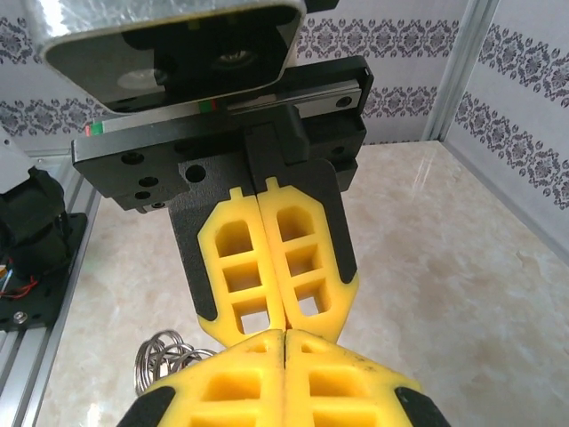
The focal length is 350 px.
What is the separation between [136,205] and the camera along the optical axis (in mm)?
137

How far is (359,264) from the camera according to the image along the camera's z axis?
1.664 feet

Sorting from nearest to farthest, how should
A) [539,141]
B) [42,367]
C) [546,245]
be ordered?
1. [42,367]
2. [546,245]
3. [539,141]

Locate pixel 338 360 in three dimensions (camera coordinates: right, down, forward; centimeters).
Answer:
(1.1, 3.0, 7.3)

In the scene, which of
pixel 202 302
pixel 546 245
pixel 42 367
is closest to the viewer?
pixel 202 302

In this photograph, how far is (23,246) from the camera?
16.09 inches

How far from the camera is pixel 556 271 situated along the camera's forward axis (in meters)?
0.51

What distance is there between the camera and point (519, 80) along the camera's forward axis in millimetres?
624

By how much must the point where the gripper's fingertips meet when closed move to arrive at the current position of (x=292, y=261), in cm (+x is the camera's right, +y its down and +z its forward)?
(0.2, -2.1, 1.9)

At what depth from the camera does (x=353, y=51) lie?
2.265ft

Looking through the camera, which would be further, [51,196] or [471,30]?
[471,30]

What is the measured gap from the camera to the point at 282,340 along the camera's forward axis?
0.08m

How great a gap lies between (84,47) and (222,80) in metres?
0.04

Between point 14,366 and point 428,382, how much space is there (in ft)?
1.48

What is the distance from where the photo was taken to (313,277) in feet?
0.35

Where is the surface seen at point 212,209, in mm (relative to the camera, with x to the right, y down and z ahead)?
(-22, -2, 105)

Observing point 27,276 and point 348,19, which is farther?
point 348,19

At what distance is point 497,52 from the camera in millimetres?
665

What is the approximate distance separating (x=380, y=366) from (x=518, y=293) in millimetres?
517

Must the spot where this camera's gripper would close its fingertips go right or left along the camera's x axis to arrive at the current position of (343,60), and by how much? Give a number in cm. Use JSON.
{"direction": "right", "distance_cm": 2.0}

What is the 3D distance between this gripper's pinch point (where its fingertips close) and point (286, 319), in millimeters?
14

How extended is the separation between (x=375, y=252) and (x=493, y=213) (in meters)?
0.25

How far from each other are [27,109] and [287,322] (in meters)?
0.75

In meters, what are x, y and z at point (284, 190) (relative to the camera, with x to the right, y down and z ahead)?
(0.000, -0.008, 0.108)

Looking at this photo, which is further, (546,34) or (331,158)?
(546,34)

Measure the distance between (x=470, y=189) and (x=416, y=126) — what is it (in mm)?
248

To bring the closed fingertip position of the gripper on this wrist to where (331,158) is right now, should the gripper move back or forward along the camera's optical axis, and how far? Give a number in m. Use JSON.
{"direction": "forward", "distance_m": 0.055}
